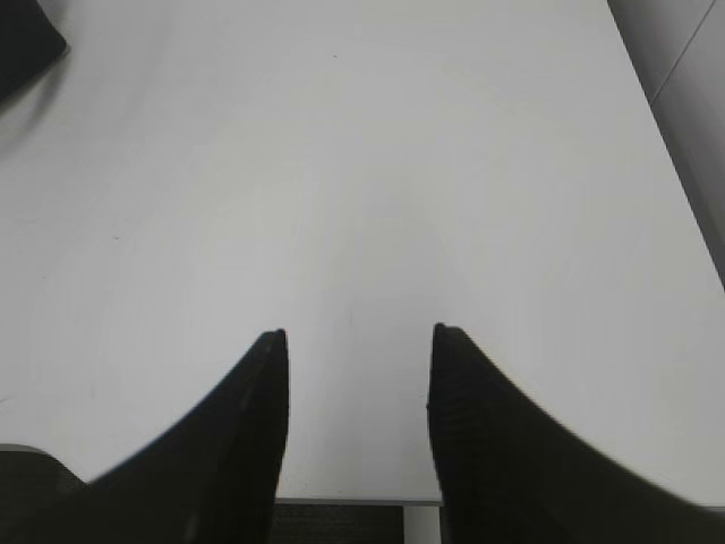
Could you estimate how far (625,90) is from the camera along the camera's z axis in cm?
51.4

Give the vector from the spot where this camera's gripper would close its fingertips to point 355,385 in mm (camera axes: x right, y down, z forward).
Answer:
(-5, 58, 223)

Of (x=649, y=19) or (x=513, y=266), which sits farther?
(x=649, y=19)

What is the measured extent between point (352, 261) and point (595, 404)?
0.181m

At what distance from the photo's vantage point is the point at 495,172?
44.9 cm

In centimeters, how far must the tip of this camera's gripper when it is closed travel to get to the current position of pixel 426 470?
22.5

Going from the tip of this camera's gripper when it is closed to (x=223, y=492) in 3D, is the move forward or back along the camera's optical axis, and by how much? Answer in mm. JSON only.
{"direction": "back", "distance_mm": 54}

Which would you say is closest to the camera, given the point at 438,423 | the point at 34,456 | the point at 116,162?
the point at 438,423

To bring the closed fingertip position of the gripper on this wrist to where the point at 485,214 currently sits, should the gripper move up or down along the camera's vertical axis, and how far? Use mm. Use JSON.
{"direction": "up", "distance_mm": 53}

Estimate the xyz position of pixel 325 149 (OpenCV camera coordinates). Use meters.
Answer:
(-0.032, -0.084, 0.453)

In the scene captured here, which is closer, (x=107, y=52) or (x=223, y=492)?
(x=223, y=492)

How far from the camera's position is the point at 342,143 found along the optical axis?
1.501ft

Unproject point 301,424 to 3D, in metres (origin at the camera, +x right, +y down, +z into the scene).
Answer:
(-0.037, 0.102, 0.330)

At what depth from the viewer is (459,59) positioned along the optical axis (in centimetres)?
52.6

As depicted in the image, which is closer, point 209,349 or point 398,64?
point 209,349

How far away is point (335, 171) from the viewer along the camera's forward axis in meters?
0.440

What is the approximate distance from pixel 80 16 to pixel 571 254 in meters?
0.487

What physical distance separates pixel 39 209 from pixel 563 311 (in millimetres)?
377

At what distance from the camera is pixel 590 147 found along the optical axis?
47.0 cm

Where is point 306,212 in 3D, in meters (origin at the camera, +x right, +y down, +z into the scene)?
(-0.044, -0.029, 0.417)

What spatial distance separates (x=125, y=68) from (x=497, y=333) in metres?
0.387

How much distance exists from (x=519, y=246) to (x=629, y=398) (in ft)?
0.406

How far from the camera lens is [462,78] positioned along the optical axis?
511mm

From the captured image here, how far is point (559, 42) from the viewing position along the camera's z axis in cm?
54.9

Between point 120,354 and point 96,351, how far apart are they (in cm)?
1.5

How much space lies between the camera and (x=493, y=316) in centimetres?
37.6

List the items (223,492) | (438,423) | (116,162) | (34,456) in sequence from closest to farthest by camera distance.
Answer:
(223,492)
(438,423)
(34,456)
(116,162)
